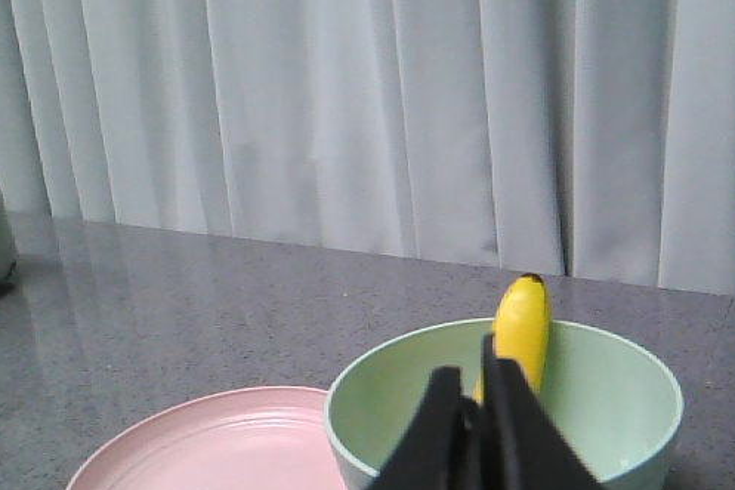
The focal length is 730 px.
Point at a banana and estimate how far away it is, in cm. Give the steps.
Position in the image: (522, 317)
Edge pixels: (493, 327), (547, 335)
Apparent size = √((547 − 493)² + (335 − 327)²) = 55 px
Physical size ≈ 3.6 cm
Distance = focal length × physical size / apparent size = 730 × 3.6 / 55 = 47.8 cm
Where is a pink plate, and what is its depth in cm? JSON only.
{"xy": [213, 489], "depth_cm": 49.3}
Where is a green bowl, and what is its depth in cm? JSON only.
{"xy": [611, 398], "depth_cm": 46.9}
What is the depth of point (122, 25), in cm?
105.5
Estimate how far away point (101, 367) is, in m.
0.695
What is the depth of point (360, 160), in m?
0.953
